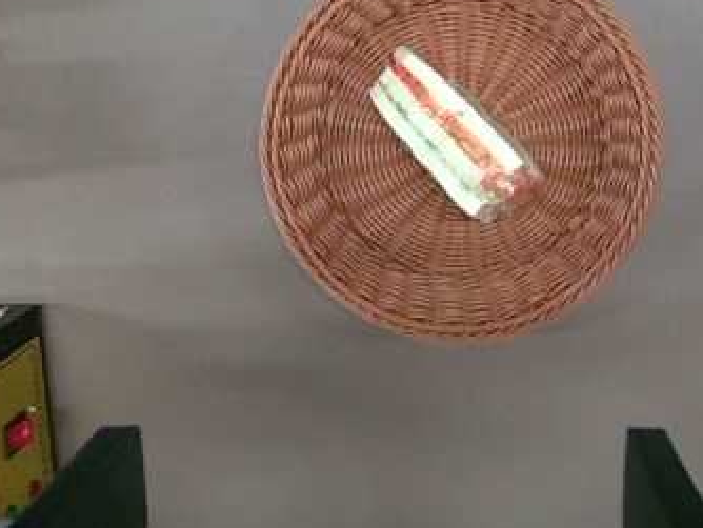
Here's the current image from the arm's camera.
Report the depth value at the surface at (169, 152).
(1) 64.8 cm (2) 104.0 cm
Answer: 1
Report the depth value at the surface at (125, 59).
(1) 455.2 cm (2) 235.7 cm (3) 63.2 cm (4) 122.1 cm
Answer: 3
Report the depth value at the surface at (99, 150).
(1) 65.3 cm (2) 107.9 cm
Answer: 1
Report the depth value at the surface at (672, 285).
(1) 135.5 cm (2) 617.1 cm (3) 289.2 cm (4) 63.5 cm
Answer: 4
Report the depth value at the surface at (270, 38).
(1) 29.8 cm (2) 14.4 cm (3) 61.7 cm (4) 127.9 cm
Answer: 3
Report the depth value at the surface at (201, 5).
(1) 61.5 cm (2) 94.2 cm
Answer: 1
